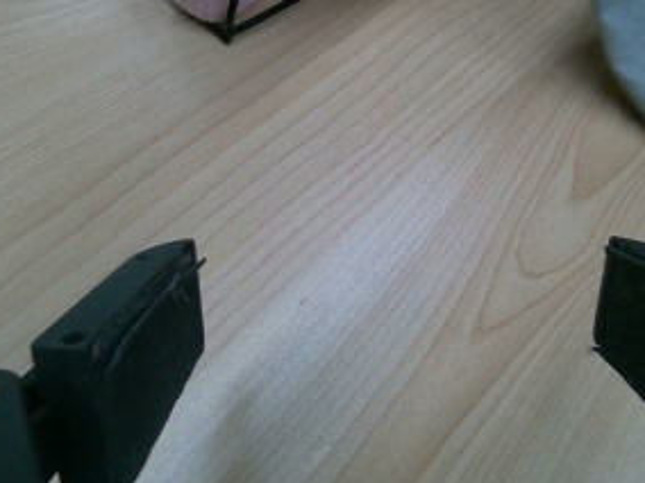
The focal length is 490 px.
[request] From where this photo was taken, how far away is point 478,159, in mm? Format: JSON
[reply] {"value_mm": 191}
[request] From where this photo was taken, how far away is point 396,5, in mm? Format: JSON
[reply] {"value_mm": 232}
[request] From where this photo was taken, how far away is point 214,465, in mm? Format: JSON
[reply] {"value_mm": 135}
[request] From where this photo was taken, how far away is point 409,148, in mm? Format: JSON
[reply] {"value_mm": 191}
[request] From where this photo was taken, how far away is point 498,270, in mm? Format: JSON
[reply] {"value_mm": 168}
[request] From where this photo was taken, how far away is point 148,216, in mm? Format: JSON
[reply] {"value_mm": 169}
